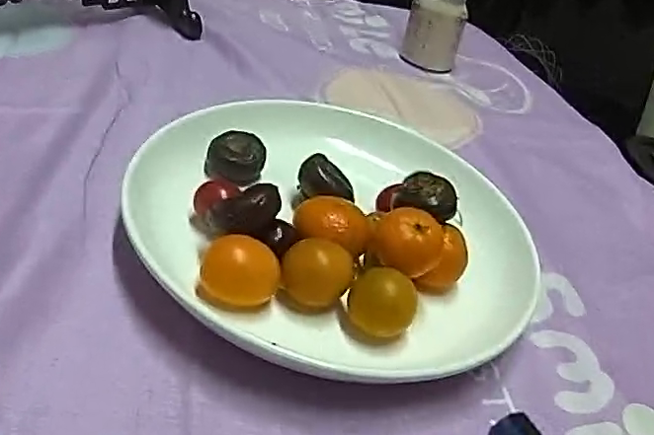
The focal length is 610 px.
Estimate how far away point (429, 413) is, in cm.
28.8
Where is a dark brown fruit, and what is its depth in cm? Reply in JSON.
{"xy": [433, 194], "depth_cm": 33.5}
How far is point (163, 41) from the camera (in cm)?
61.3
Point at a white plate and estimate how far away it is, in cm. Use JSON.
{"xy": [460, 327], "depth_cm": 32.7}
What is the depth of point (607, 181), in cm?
49.2
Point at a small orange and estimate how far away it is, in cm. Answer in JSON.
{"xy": [240, 274], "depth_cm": 30.6}
